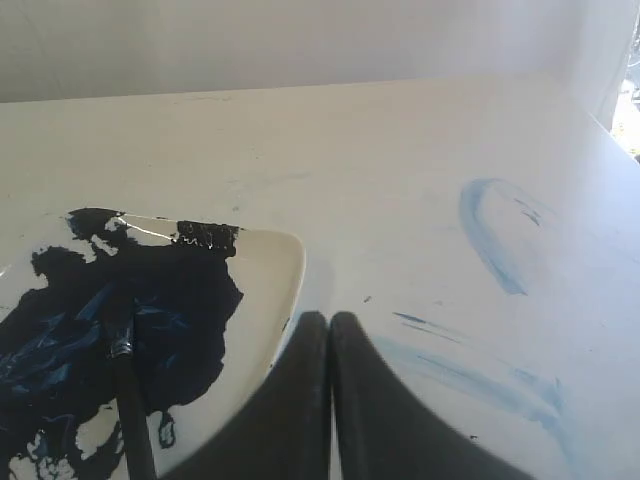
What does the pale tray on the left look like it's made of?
Probably plastic

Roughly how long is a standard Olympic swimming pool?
50 metres

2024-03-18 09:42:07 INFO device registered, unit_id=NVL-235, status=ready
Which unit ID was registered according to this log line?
NVL-235

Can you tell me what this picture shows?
A pale tray smeared with dark paint and holding a black-handled tool sits on a white surface with blue streaks, with dark gripper fingers at the bottom of the view.

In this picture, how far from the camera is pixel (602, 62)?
Depth: 72.6 cm.

